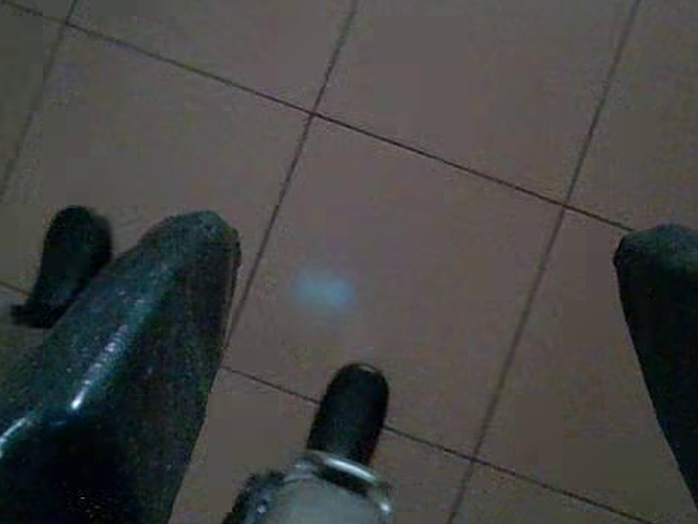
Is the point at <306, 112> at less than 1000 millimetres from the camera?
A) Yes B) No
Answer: A
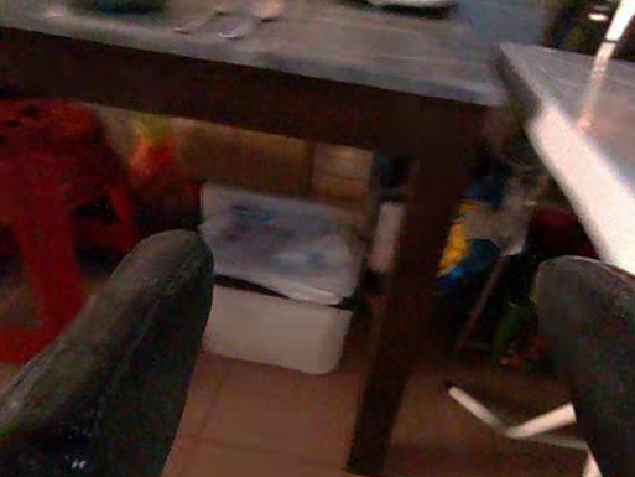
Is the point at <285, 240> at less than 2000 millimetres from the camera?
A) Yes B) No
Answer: A
